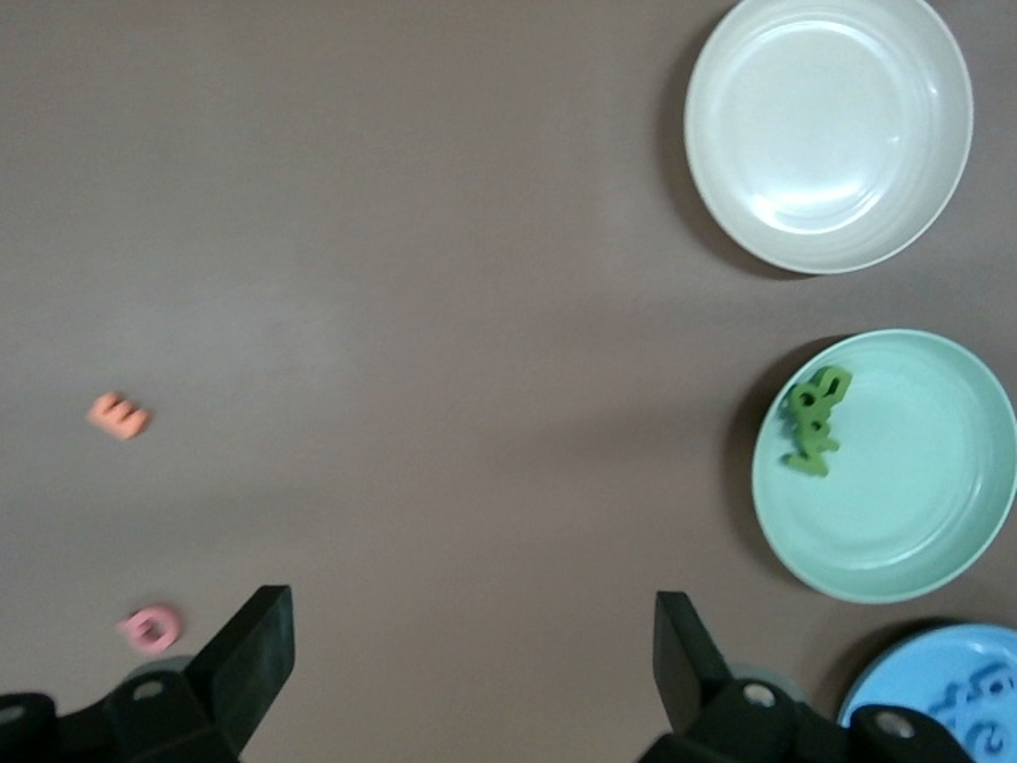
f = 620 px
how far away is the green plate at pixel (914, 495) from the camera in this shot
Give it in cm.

Approximately 46.0 cm.

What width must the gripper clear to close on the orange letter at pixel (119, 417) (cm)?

Approximately 3.9 cm.

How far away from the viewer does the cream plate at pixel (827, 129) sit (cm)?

Approximately 43.1 cm.

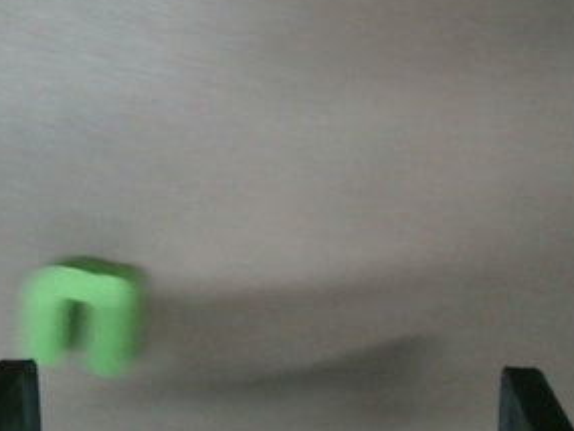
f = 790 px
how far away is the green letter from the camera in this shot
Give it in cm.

Approximately 18.1 cm.

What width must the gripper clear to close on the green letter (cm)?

Approximately 2.7 cm.

